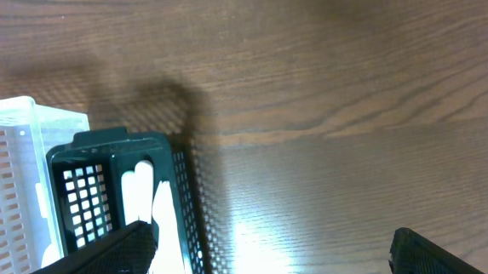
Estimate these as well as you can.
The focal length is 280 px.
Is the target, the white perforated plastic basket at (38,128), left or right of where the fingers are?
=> left
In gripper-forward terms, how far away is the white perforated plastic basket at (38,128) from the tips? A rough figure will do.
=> 18 cm
